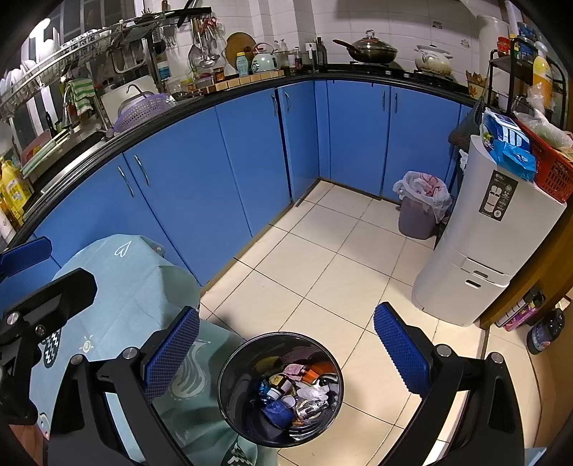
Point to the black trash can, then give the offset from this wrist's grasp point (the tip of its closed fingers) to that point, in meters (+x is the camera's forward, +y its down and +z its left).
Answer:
(229, 387), offset (0.229, 0.248, 0.114)

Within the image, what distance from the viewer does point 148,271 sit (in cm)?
33.7

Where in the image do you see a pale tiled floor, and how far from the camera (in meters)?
(322, 272), 1.023 meters

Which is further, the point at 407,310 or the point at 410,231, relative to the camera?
the point at 410,231

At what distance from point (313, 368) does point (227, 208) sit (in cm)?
72.6

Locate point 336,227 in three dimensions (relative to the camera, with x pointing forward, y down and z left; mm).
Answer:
(1220, -90, -284)

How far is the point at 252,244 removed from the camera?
1198mm

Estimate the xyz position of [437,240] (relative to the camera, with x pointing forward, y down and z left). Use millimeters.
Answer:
(964, -16, -798)

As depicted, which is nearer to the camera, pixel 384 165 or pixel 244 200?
pixel 244 200

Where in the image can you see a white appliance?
[490, 236]

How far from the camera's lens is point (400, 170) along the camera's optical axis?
3.632 feet

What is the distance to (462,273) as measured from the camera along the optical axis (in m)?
0.57

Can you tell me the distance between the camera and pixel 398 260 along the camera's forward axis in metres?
1.01

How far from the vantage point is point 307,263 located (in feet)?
3.51

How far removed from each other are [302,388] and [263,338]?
0.808 ft

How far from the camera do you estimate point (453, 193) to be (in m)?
0.95

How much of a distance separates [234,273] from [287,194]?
1.828ft

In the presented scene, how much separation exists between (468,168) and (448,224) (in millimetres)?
235

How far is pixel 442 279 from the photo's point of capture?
2.138 ft

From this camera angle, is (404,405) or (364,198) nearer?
(404,405)
